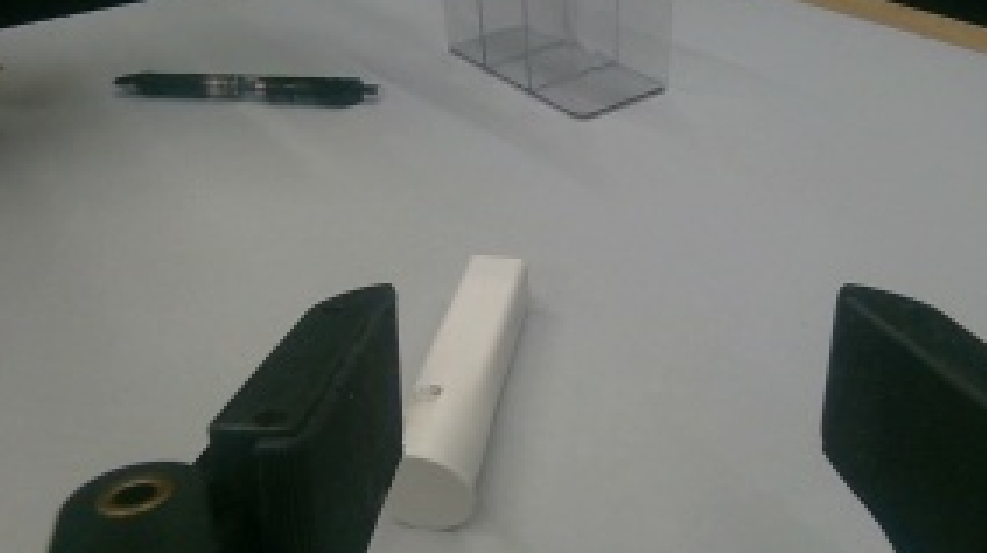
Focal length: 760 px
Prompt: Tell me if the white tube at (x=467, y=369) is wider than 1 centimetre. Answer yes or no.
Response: Yes.

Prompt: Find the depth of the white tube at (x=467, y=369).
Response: Approximately 202 millimetres.

